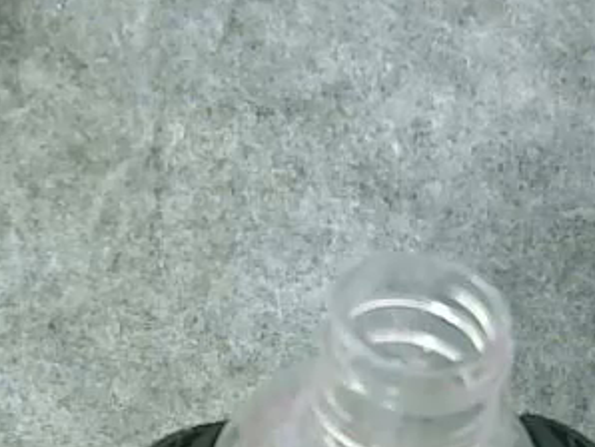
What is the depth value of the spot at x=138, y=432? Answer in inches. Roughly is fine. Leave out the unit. 8
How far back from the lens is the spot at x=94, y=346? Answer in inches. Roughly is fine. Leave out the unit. 8
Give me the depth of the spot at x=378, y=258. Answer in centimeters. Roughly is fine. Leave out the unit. 19
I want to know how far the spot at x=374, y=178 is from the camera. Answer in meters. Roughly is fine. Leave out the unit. 0.19
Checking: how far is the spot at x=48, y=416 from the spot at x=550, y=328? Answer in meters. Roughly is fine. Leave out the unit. 0.11
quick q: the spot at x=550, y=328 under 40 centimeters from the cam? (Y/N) Y
